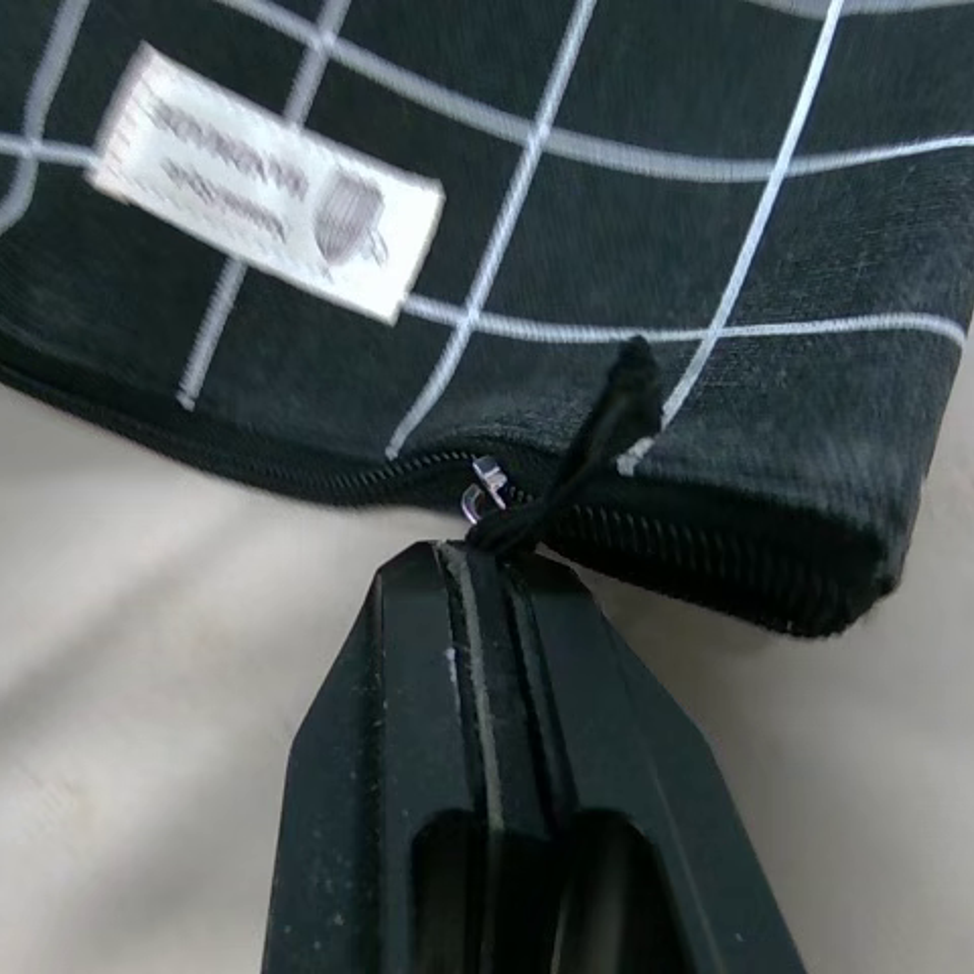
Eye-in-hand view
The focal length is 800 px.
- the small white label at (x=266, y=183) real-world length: 5.2 cm
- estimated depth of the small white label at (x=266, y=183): 12.1 cm
